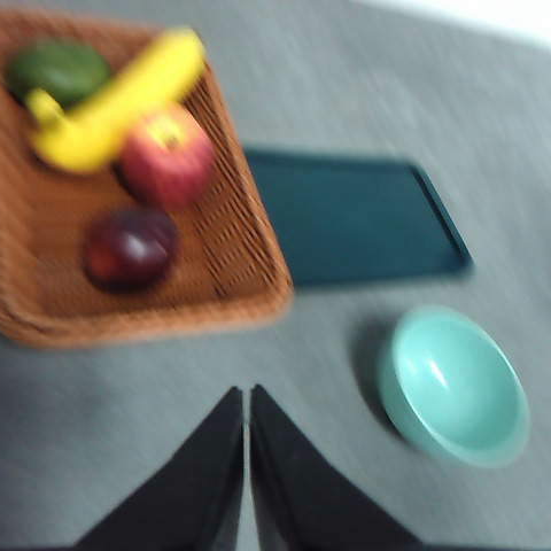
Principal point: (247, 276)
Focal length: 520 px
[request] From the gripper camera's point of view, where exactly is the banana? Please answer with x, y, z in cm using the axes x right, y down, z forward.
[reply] (-11.6, -9.4, 36.3)
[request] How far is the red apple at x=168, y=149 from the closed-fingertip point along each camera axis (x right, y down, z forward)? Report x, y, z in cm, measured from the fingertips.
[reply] (-5.8, -12.1, 25.3)
